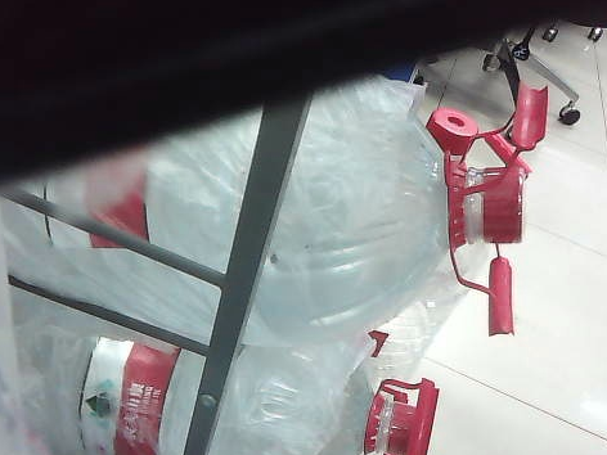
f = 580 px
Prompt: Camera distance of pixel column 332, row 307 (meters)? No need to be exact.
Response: Estimated at 0.41 meters.

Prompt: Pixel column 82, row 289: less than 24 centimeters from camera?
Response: no

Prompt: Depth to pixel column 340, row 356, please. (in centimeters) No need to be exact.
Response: 61 centimeters, roughly.

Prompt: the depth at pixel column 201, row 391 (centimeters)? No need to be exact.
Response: About 43 centimeters.

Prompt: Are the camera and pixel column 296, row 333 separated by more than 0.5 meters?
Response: no

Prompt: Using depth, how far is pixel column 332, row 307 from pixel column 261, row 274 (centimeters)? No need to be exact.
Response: About 7 centimeters apart.

